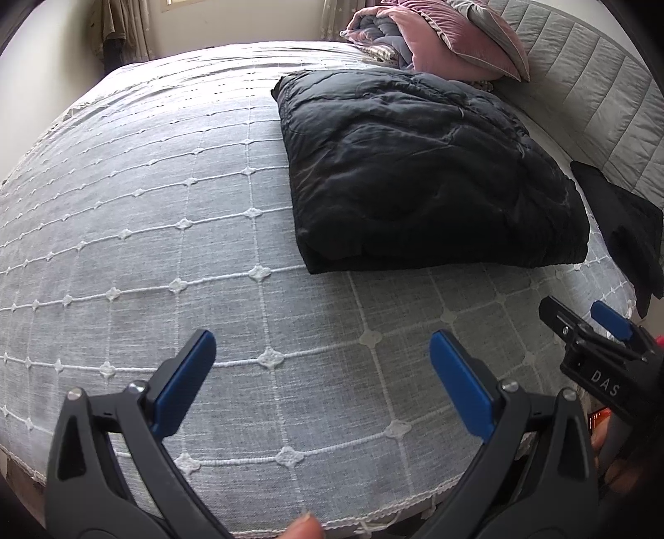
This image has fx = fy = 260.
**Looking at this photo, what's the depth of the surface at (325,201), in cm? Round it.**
19 centimeters

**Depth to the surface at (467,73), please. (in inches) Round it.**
26 inches

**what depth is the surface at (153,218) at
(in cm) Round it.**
25 centimeters

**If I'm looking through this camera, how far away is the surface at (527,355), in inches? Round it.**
8 inches

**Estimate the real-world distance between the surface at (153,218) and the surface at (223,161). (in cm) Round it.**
12 centimeters

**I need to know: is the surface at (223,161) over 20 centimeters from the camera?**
yes

